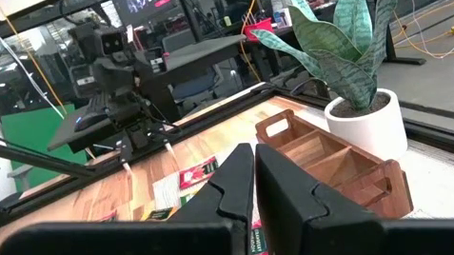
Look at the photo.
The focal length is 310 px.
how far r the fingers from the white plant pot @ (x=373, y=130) 305 millimetres
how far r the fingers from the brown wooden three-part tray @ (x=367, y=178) 224 millimetres
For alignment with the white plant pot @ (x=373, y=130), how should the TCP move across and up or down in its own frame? right by 162 millimetres / down by 104 millimetres
